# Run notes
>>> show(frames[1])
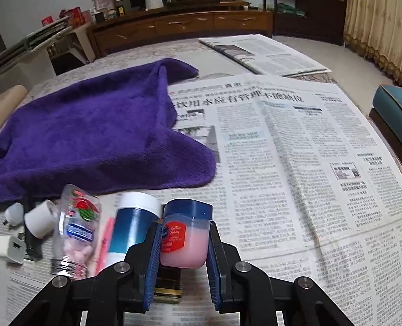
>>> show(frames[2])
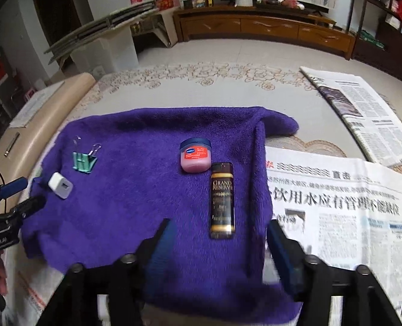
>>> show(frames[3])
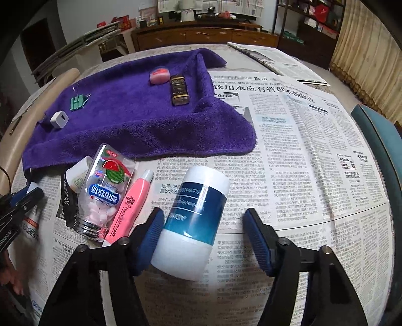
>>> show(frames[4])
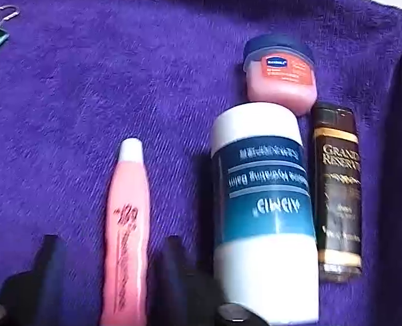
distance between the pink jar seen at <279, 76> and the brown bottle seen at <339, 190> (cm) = 5.5
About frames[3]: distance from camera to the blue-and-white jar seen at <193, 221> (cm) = 9.1
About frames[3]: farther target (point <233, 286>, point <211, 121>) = point <211, 121>
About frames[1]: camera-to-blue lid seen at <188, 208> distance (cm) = 10.9
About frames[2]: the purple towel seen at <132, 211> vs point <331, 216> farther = purple towel seen at <132, 211>
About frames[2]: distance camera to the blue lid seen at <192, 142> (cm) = 20.2
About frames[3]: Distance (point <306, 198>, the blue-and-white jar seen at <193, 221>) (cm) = 11.1
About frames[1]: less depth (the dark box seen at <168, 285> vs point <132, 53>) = dark box seen at <168, 285>
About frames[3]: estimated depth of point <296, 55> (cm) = 141.5
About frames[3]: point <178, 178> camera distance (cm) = 13.8
